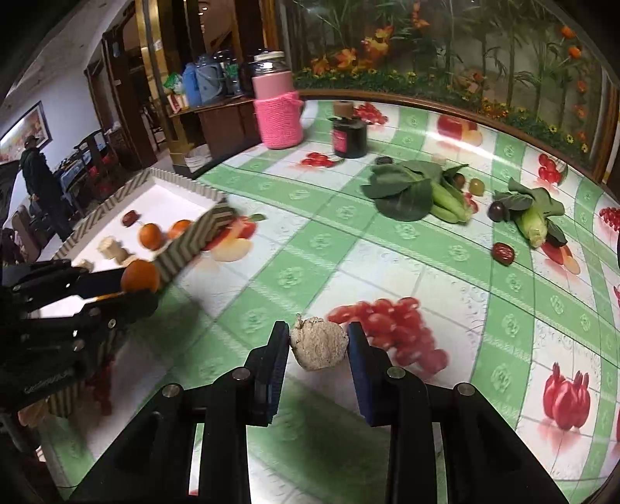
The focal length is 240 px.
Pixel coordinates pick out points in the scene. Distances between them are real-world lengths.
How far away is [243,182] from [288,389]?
28.7cm

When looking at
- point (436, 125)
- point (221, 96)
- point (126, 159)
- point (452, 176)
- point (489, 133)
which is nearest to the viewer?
point (452, 176)

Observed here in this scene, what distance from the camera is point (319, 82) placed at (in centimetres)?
98.1

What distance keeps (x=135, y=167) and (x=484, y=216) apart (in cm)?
413.5

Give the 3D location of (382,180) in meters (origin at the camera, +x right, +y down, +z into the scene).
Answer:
(0.080, -0.103, 0.267)

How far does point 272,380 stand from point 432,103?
1.166 meters

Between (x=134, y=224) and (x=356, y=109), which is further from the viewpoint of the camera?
(x=356, y=109)

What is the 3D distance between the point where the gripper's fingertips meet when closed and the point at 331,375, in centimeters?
4.0

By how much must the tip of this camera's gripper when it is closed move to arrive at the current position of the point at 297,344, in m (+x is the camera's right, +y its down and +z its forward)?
(-0.010, 0.001, -0.019)

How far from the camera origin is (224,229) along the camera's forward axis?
0.830 feet

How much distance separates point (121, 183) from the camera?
2239 mm

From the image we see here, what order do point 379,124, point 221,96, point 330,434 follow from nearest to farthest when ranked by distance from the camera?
1. point 330,434
2. point 379,124
3. point 221,96

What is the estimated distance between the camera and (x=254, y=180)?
320 millimetres

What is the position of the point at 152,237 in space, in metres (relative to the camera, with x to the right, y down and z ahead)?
(-0.184, -0.033, 0.220)

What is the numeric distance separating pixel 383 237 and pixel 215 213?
17.3 centimetres

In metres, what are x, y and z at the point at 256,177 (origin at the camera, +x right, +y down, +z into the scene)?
(-0.088, -0.131, 0.326)

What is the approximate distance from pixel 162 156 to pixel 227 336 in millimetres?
3997

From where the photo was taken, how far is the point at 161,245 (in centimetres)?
23.7

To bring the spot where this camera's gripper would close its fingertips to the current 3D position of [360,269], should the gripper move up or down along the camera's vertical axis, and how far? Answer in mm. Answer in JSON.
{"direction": "up", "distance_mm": 34}

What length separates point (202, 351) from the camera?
0.527 feet

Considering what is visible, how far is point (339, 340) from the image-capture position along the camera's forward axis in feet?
0.368

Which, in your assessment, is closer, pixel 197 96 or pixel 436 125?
pixel 436 125

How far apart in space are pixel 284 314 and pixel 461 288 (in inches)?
5.91

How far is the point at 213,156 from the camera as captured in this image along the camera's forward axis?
1485mm

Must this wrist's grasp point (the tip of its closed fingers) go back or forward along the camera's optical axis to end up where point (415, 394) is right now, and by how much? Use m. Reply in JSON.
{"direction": "back", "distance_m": 0.062}

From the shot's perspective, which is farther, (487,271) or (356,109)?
(356,109)

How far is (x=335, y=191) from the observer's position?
0.927ft
